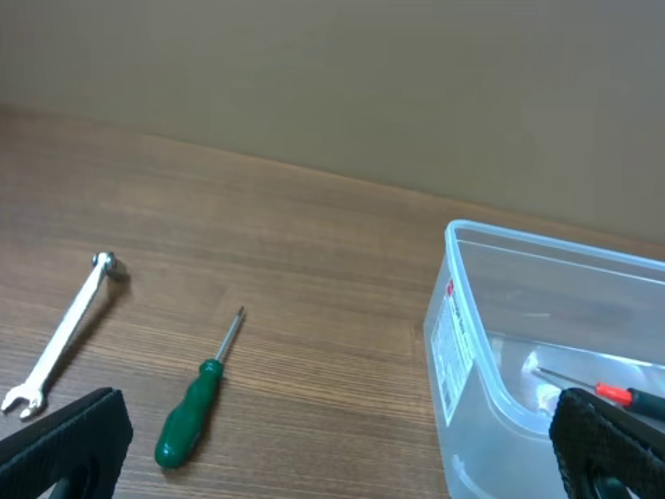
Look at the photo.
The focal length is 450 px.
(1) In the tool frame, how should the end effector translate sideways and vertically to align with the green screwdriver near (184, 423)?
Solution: The gripper should go 8.8 centimetres to the left and 12.3 centimetres down.
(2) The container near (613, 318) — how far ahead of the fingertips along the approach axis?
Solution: 24.4 centimetres in the pointing direction.
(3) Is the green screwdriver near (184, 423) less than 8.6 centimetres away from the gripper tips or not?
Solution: No
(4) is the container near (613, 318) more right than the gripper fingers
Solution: Yes
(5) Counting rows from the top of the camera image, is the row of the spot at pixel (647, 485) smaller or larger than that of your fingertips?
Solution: The row number is larger for the spot at pixel (647, 485).
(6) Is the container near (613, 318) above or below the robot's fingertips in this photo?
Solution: In the photo, the container near (613, 318) is above the robot's fingertips.
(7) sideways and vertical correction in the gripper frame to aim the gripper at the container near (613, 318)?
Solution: To center the container near (613, 318) on the tool axis, the gripper moves 22.7 centimetres to the right and 14.5 centimetres down.
